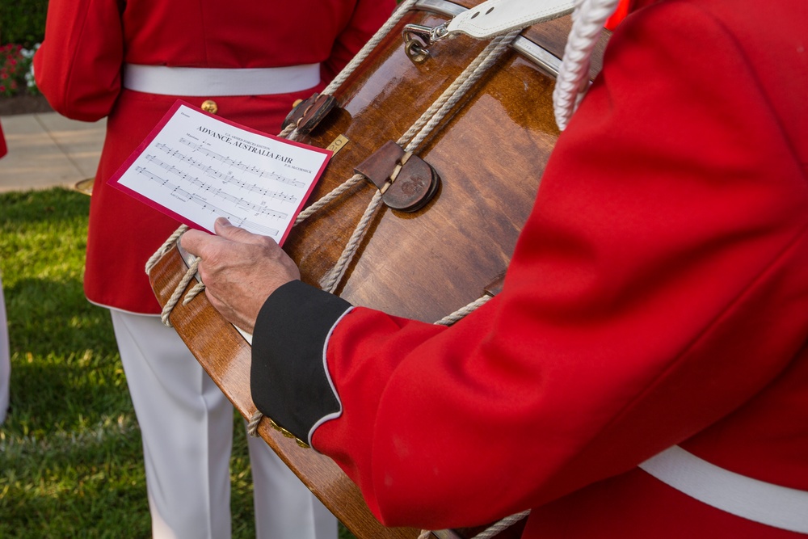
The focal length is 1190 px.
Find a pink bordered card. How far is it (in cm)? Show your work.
Location: (221, 174)
Edge pixels: (126, 161), (313, 187)
Size in pixels = √((313 - 126)² + (187 - 161)²) = 189 px
Real size ≈ 21.6 cm
Depth = focal length · real size / size in pixels = 1190 · 21.6 / 189 = 136.0 cm
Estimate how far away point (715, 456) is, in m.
1.011
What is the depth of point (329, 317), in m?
1.128
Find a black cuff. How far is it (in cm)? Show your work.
Location: (295, 356)
Edge pixels: (290, 431), (298, 280)
Size in pixels = √((298 - 290)² + (431 - 280)²) = 151 px
Real size ≈ 14.4 cm
Depth = focal length · real size / size in pixels = 1190 · 14.4 / 151 = 113.5 cm
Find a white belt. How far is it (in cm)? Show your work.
Location: (219, 80)
Edge pixels: (124, 80), (319, 80)
Size in pixels = 319 - 124 = 195 px
Real size ≈ 28.6 cm
Depth = focal length · real size / size in pixels = 1190 · 28.6 / 195 = 174.5 cm
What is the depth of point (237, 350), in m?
1.284
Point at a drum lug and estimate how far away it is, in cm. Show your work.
Location: (401, 178)
Edge pixels: (368, 157), (432, 197)
Size in pixels = √((432 - 368)² + (197 - 157)²) = 75 px
Real size ≈ 8.0 cm
Depth = focal length · real size / size in pixels = 1190 · 8.0 / 75 = 126.9 cm
